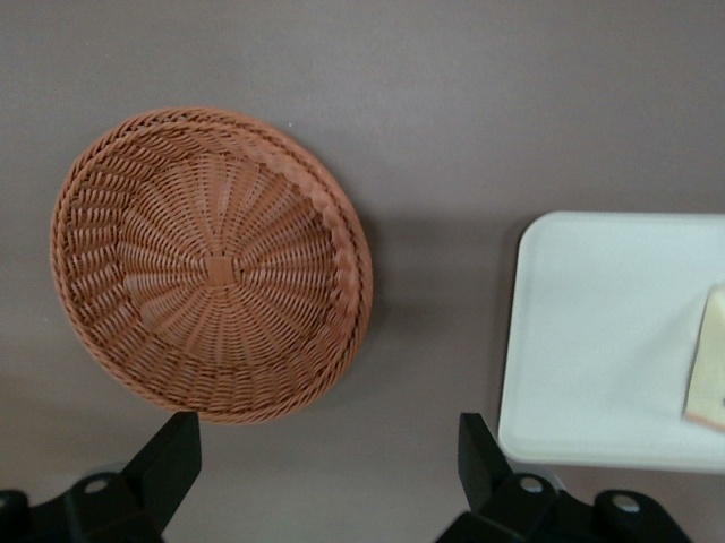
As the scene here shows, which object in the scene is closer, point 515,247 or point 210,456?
point 515,247

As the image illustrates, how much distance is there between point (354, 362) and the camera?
46.1 centimetres

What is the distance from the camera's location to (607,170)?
389mm

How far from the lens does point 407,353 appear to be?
454 millimetres

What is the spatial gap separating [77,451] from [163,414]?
0.128 m

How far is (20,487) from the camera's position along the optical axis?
0.542m

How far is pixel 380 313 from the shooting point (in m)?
0.443

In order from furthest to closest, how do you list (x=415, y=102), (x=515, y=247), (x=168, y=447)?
(x=515, y=247), (x=415, y=102), (x=168, y=447)

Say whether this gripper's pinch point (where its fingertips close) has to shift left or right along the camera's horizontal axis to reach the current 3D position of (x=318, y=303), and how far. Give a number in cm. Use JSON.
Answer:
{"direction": "left", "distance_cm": 3.3}

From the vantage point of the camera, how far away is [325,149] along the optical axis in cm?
40.1

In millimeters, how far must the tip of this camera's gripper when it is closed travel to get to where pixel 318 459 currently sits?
372

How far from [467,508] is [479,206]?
0.346m

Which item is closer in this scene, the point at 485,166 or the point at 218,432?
the point at 485,166

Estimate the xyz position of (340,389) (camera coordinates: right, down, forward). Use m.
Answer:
(-0.027, 0.121, 0.471)

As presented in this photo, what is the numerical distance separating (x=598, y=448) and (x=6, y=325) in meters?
0.657

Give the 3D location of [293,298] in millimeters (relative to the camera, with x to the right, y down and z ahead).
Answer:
(-70, 20, 432)

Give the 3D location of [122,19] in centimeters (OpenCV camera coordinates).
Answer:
(-21.3, -22.6, 38.3)

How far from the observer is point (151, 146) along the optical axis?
14.69 inches

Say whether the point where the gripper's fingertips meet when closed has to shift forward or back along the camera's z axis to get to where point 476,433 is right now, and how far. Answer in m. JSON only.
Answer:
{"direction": "back", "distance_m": 0.035}

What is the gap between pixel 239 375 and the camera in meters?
0.454

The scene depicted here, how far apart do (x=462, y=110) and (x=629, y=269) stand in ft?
0.709

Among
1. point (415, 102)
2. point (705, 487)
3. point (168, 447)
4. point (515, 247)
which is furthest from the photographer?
point (705, 487)

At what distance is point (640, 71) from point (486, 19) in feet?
0.447

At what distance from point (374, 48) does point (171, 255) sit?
27.0cm

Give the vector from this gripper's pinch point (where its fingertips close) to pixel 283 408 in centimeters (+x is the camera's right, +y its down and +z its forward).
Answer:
(-6.6, 7.3, 25.5)

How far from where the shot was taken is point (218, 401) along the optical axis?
440 mm
